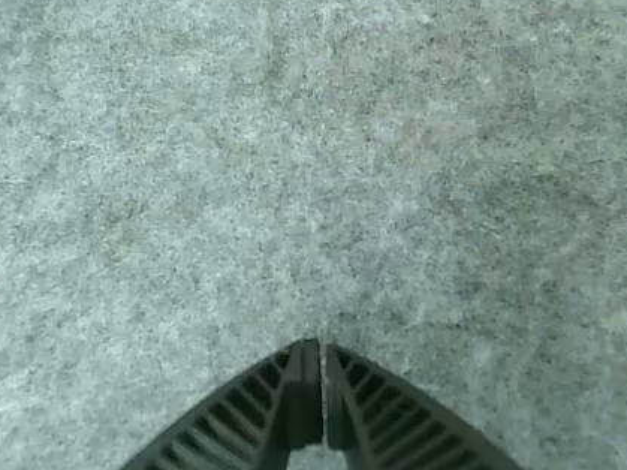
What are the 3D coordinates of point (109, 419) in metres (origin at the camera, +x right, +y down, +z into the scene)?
(-0.045, 0.041, 0.154)

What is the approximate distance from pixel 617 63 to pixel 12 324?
163 mm

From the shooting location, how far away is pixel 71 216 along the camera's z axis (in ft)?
0.552

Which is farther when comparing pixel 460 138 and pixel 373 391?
pixel 460 138

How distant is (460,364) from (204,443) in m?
0.075

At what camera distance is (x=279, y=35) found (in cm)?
18.0

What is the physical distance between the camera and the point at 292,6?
18.3cm

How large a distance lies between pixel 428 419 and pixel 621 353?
0.075 meters

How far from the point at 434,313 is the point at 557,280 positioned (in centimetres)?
3.1

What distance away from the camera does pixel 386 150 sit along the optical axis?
170 millimetres

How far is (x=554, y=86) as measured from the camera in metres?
0.173

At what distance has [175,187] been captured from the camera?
169mm

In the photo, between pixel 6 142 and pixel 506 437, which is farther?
pixel 6 142

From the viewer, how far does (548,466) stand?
0.480 ft

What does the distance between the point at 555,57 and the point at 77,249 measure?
130mm

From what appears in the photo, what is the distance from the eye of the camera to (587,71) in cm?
17.3

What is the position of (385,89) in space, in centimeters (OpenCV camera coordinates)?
(1.9, -3.8, 17.4)

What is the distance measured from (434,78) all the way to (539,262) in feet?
0.180

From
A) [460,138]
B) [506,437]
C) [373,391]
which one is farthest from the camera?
[460,138]

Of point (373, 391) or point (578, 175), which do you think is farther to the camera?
point (578, 175)

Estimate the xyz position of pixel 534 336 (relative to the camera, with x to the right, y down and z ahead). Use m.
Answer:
(0.052, 0.024, 0.154)

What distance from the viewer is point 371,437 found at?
101 mm

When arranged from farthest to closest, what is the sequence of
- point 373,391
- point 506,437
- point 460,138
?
point 460,138 → point 506,437 → point 373,391
